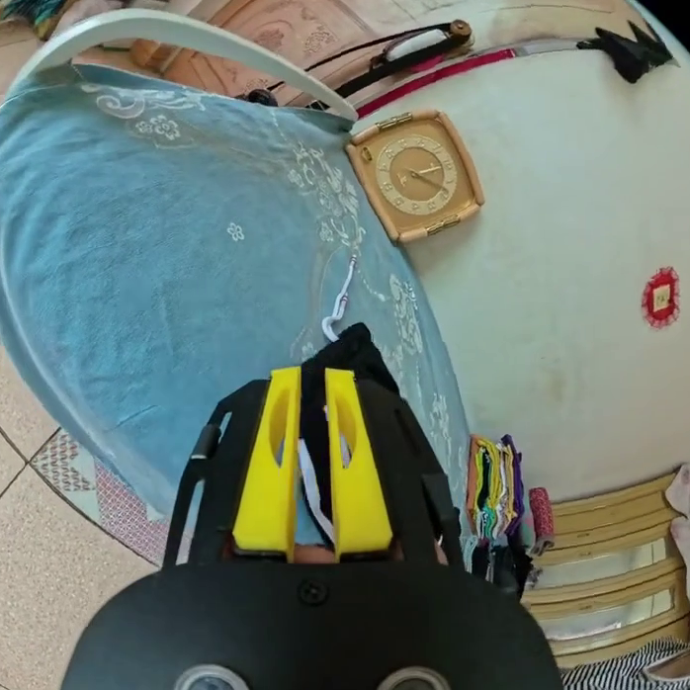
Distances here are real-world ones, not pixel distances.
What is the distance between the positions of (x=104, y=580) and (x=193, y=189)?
0.805 m

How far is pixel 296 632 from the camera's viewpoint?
3.3 cm

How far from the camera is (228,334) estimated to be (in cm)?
23.4

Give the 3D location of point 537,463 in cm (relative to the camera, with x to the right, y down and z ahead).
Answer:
(117.0, 65.1, 134.7)

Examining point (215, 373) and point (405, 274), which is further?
point (405, 274)

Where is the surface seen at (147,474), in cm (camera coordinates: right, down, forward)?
(-14.9, 9.5, 16.1)

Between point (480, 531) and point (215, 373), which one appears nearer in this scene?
point (215, 373)

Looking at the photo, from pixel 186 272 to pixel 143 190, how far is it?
0.288 feet

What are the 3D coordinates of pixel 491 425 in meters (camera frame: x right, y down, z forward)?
(0.781, 0.396, 1.319)

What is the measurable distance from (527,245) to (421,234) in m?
0.408

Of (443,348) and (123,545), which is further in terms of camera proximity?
(443,348)

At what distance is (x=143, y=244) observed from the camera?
177 mm

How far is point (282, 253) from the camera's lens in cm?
34.1

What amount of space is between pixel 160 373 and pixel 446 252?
1.003 meters

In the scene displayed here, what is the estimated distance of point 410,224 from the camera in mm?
841

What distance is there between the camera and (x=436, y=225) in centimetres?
83.4

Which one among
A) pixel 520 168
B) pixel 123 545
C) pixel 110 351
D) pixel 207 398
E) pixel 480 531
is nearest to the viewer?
pixel 110 351

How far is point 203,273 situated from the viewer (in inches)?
8.82

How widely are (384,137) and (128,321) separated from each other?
886 mm

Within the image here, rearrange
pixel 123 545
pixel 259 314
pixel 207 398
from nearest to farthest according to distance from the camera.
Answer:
1. pixel 207 398
2. pixel 259 314
3. pixel 123 545

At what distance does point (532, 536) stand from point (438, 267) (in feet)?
4.741

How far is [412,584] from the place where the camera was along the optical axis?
0.142ft

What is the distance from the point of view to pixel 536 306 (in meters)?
0.954
